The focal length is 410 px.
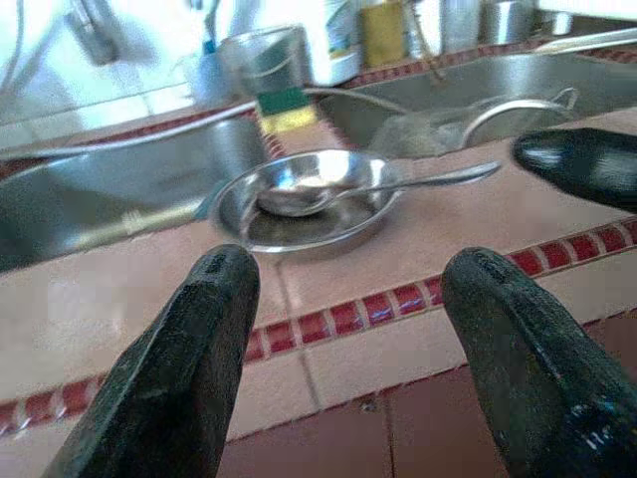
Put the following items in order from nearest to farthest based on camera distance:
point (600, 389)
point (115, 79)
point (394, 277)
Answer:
1. point (600, 389)
2. point (394, 277)
3. point (115, 79)

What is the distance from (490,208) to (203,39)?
485mm

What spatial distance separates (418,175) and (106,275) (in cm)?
26.4

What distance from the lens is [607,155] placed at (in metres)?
0.163

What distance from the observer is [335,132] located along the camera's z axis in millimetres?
472

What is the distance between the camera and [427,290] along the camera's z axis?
9.40 inches

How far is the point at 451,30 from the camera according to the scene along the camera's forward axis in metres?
0.666

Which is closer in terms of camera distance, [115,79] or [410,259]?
[410,259]

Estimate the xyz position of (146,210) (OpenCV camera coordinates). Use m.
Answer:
(-0.287, -0.041, 0.660)

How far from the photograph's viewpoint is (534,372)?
0.065 meters

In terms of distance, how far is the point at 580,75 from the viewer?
1.954 ft

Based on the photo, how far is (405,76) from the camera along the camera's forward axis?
2.156 feet

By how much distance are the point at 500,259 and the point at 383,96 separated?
0.618m

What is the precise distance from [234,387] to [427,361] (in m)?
0.202

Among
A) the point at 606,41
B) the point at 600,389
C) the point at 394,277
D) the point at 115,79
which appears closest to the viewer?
the point at 600,389

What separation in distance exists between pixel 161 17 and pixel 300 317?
0.576 m

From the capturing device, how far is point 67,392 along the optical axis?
8.68 inches

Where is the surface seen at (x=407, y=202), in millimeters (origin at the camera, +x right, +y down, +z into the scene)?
(68, -26, 315)

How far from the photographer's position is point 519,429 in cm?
7.0

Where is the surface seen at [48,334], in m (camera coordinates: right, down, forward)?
(-0.179, 0.065, 0.262)

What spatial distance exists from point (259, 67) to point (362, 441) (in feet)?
1.634

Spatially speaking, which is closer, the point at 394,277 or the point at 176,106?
the point at 394,277

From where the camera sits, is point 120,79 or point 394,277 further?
point 120,79
